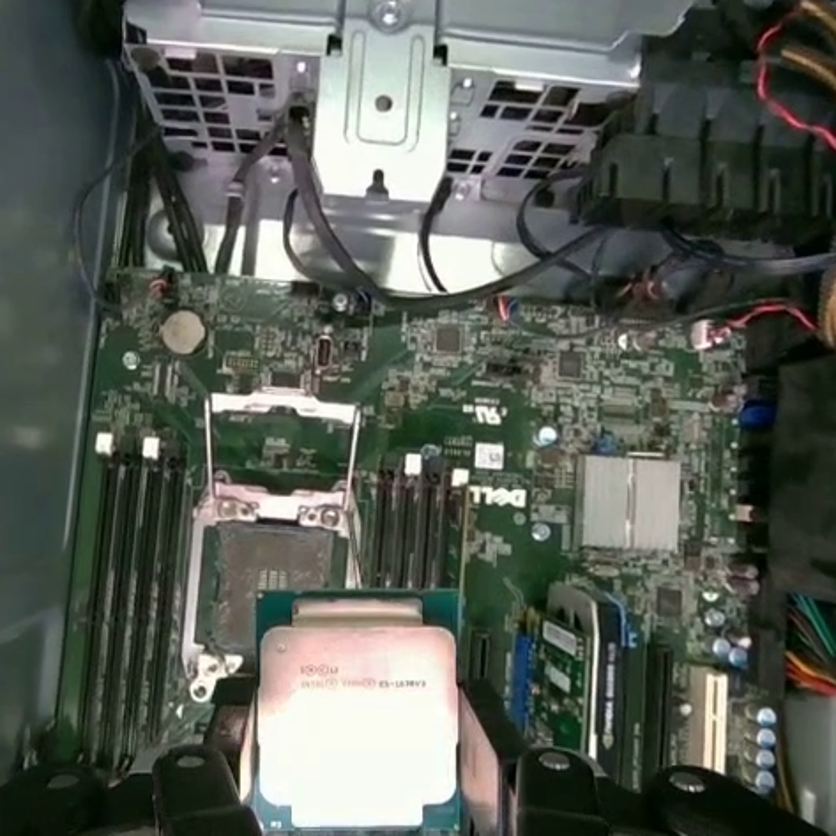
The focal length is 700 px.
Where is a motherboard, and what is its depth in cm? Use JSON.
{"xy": [294, 437], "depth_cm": 32.4}
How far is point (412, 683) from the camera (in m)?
0.15
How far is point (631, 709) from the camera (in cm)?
31.1
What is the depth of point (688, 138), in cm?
26.0
